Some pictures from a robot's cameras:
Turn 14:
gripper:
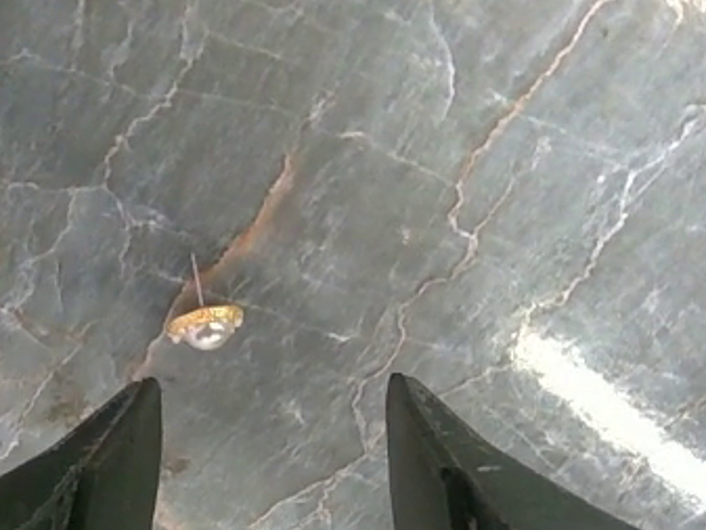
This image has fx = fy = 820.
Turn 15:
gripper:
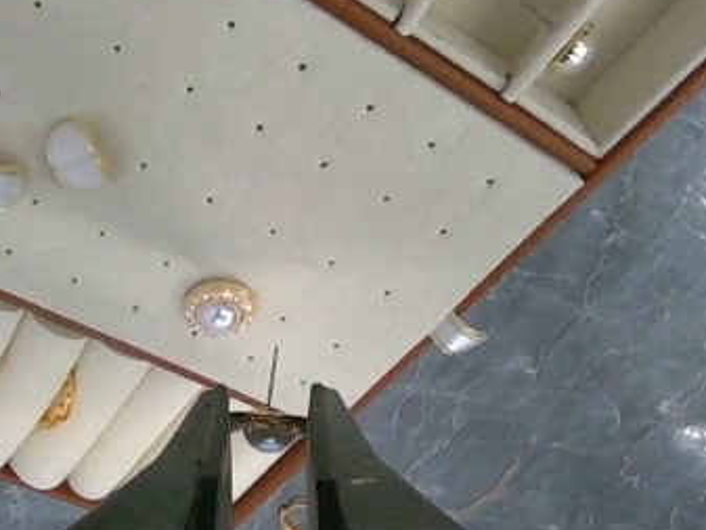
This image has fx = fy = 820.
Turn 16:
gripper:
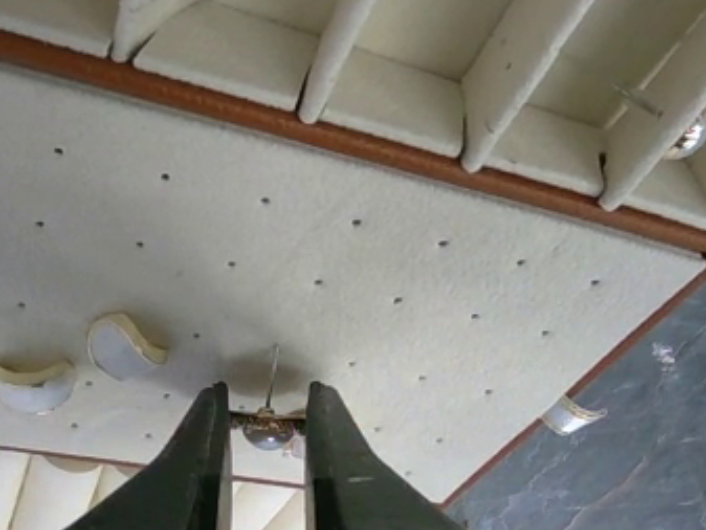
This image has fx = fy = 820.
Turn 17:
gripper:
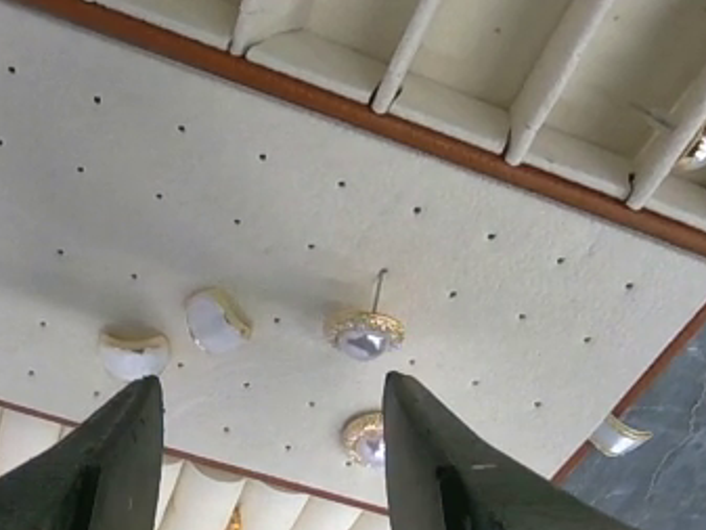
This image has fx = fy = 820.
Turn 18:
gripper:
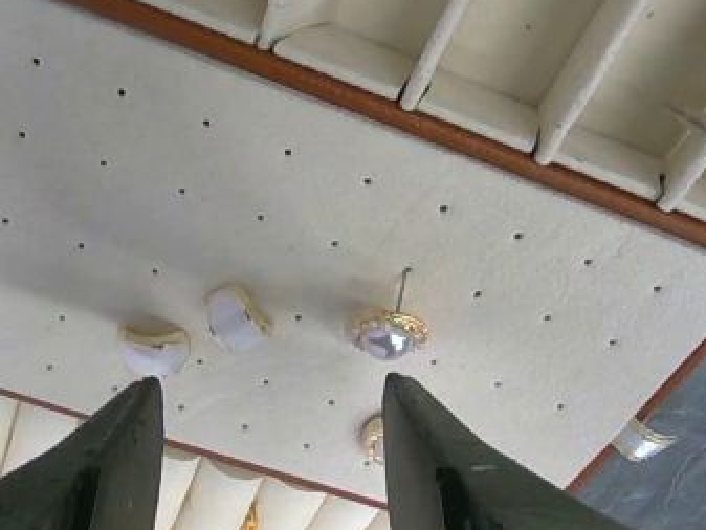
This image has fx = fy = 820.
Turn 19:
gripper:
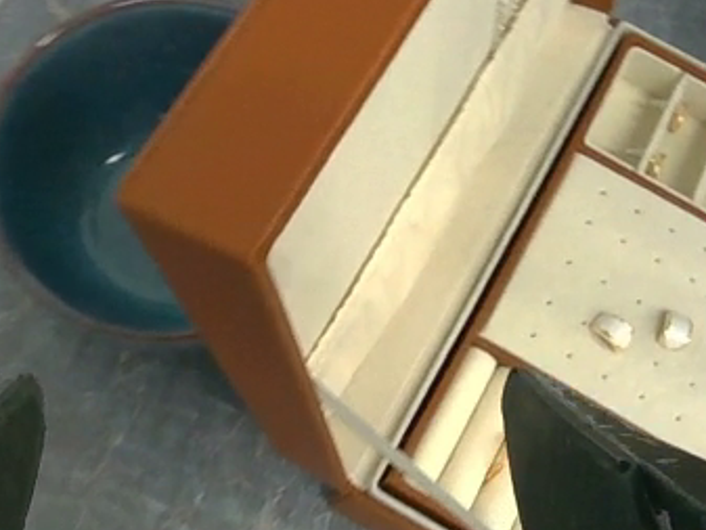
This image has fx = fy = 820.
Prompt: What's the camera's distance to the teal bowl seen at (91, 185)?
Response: roughly 34.0 centimeters

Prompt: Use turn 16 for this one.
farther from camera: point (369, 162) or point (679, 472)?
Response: point (679, 472)

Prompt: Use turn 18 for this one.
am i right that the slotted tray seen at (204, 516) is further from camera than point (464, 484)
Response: yes

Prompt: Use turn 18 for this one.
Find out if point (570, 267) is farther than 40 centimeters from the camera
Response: no

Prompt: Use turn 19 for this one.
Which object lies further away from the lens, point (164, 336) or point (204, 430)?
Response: point (204, 430)

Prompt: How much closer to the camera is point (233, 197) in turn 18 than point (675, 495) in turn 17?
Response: 8.5 centimeters

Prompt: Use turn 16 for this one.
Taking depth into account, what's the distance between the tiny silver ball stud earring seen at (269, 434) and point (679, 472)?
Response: roughly 15.5 centimeters

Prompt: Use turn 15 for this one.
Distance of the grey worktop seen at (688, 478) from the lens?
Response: roughly 26.7 centimeters

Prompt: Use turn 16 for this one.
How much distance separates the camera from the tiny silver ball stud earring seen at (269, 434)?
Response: roughly 15.0 centimeters

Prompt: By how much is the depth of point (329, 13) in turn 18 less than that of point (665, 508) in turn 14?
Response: 7.3 centimeters

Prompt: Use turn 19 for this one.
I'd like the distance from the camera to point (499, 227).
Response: roughly 31.5 centimeters

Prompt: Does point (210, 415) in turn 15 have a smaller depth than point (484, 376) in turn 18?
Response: yes

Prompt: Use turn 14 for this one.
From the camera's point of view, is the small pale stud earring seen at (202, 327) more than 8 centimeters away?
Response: yes

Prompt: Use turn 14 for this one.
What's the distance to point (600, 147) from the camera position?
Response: roughly 16.4 centimeters

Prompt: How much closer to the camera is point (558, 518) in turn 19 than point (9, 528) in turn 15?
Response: 13.8 centimeters

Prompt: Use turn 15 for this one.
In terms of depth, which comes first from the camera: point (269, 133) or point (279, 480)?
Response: point (269, 133)

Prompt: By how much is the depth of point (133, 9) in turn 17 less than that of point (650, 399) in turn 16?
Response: 9.1 centimeters

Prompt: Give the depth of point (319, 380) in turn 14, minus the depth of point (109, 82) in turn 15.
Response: 3.0 centimeters

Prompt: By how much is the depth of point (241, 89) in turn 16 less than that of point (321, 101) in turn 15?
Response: 4.6 centimeters

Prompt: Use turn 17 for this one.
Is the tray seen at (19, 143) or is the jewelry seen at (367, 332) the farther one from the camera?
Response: the jewelry

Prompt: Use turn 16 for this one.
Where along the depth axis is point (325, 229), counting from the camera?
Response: roughly 12.3 centimeters

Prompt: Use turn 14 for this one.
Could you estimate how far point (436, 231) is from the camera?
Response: roughly 16.6 centimeters

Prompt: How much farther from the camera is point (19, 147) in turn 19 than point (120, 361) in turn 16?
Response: 17.0 centimeters

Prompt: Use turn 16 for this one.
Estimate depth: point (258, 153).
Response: roughly 11.1 centimeters

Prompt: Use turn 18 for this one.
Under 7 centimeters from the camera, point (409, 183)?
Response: no

